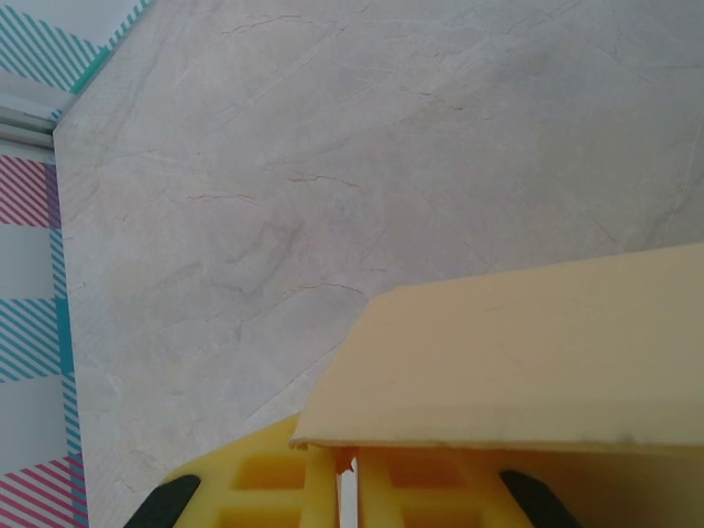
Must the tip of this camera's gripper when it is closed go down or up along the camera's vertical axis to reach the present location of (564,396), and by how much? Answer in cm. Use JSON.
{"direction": "up", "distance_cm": 1.9}

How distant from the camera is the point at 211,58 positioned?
0.999ft

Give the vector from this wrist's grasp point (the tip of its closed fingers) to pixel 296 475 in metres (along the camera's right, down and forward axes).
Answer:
(-0.009, 0.000, -0.022)

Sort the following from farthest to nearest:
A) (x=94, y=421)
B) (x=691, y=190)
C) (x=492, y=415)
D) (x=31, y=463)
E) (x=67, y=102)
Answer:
(x=67, y=102) → (x=31, y=463) → (x=94, y=421) → (x=691, y=190) → (x=492, y=415)

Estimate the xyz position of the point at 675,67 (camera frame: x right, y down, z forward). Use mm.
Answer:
(112, -67, 146)

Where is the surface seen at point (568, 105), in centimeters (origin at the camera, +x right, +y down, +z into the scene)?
(8.6, -6.2, 16.5)

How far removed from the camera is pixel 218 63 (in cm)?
30.0

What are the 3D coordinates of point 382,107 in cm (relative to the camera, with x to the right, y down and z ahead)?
(1.8, -7.9, 21.6)

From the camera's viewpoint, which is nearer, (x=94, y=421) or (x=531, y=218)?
(x=531, y=218)

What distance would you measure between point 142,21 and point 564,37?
35.0 cm

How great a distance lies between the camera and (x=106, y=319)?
1.264ft

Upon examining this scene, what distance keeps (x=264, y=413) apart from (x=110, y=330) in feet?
0.663

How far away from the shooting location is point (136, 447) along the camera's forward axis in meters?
0.348

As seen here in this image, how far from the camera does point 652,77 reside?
0.149 metres

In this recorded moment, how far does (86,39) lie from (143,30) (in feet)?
0.310

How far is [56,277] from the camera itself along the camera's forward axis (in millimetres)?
502

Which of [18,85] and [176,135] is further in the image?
[18,85]

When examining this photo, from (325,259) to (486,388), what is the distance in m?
0.178

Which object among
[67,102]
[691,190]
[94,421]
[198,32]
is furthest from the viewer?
[67,102]

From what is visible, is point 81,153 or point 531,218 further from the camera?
point 81,153

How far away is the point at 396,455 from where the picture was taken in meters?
0.069

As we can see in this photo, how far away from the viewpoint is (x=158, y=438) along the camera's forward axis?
0.328 meters

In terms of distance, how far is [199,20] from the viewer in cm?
31.6

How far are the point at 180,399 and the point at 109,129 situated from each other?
258 millimetres

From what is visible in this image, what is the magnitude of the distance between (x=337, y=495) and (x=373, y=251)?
0.519 ft

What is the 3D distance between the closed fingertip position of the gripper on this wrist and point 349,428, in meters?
0.028

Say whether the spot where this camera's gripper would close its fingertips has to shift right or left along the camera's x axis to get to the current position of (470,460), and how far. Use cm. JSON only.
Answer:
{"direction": "right", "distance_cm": 1.9}
